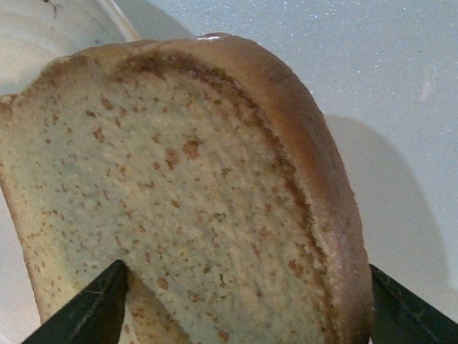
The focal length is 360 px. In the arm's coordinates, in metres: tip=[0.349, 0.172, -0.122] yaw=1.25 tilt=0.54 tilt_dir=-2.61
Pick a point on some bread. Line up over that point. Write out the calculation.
Bread: at (195, 218)
Going straight down, the gripper lands at: (242, 275)
Gap right in the picture ≈ -0.004 m
Gap up in the picture ≈ 0.020 m
Picture right, in the arm's axes = (cos(yaw), sin(yaw)) = (cos(1.25), sin(1.25)) = (0.315, 0.949)
Picture up, in the arm's axes = (-sin(yaw), cos(yaw)) = (-0.949, 0.315)
Move = gap right * picture right + gap up * picture up = -0.004 * (0.315, 0.949) + 0.020 * (-0.949, 0.315) = (-0.020, 0.003) m
Target = tip + move = (0.349, 0.172) + (-0.020, 0.003) = (0.329, 0.175) m
Distance to move = sqrt((-0.020)^2 + 0.003^2) = 0.02022 m
Lined up before the move (within 0.02 m)? 0.02022 >= 0.02, so no
